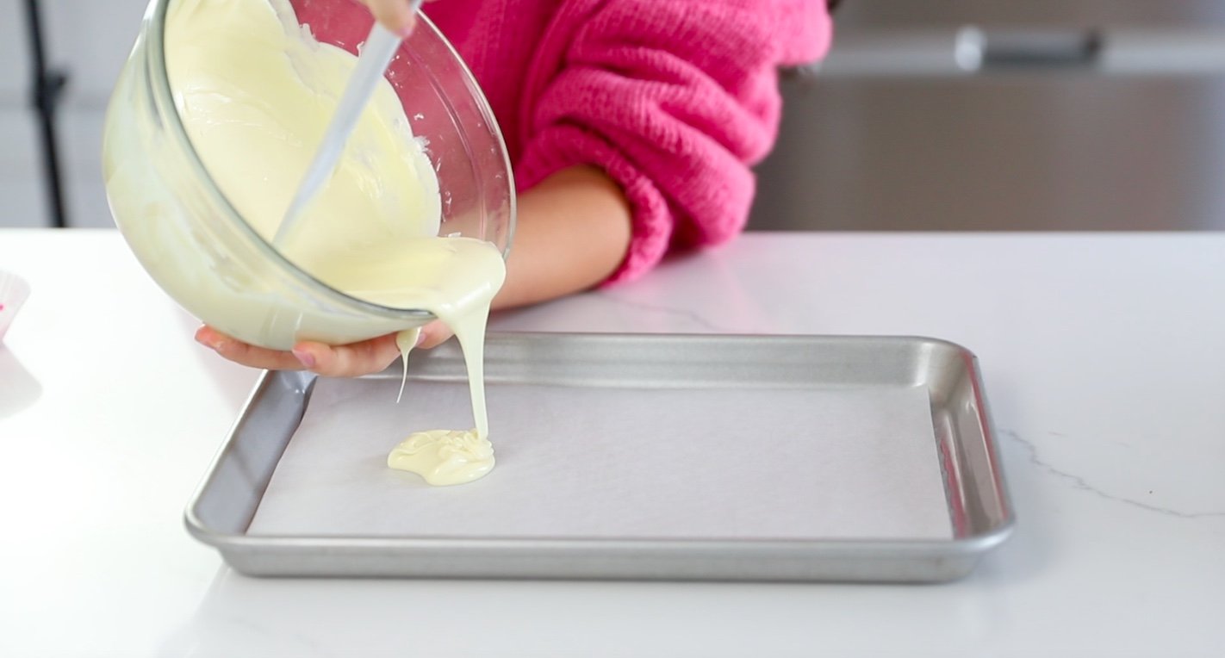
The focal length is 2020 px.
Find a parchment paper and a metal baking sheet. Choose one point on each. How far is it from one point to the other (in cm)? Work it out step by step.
Parchment paper: at (620, 467), depth ≈ 85.5 cm
Metal baking sheet: at (615, 474), depth ≈ 84.8 cm
Offset across the image ≈ 0.3 cm
Depth offset = 85.5 - 84.8 = 0.7 cm
Total distance = sqrt(offset across the image^2 + depth offset^2) = sqrt(0.3^2 + 0.7^2) = 0.8 cm
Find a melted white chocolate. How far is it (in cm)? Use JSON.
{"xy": [444, 456], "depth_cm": 85.1}
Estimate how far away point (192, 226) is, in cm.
77.0
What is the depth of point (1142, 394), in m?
0.930
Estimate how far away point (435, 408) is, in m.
0.921
